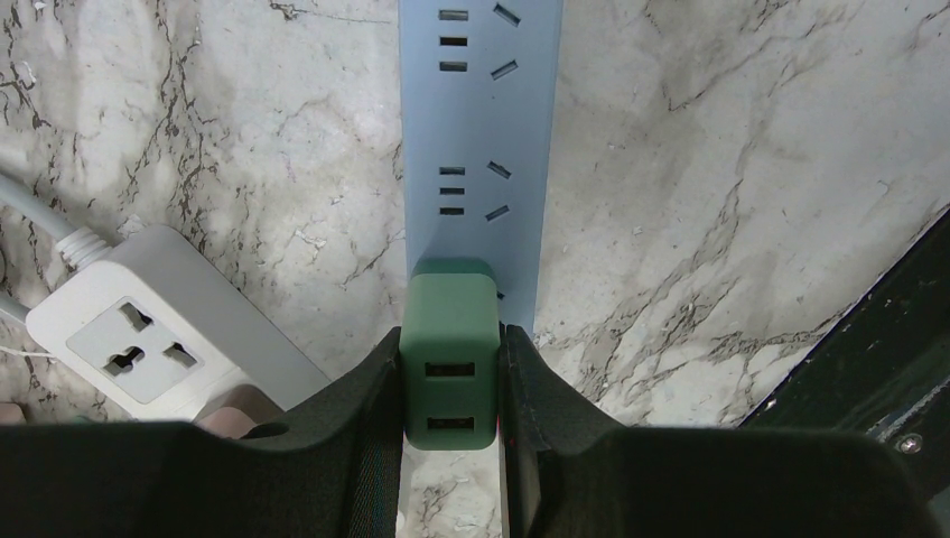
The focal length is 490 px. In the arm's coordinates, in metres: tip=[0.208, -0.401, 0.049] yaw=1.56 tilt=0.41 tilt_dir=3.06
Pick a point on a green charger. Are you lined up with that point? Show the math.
Green charger: pixel (449, 339)
Spot straight below the gripper: (455, 335)
Offset right in the picture ≈ -0.001 m
Offset up in the picture ≈ 0.014 m
Picture right, in the arm's axes = (cos(yaw), sin(yaw)) = (cos(1.56), sin(1.56)) = (0.011, 1.000)
Picture up, in the arm's axes = (-sin(yaw), cos(yaw)) = (-1.000, 0.011)
Move = offset right × picture right + offset up × picture up = -0.001 × (0.011, 1.000) + 0.014 × (-1.000, 0.011) = (-0.014, -0.001) m
New position = tip + move = (0.208, -0.401) + (-0.014, -0.001) = (0.194, -0.402) m
Length of the move = √((-0.014)² + (-0.001)²) = 0.014 m
Lined up (within 0.02 m)? 0.014 < 0.02, so yes
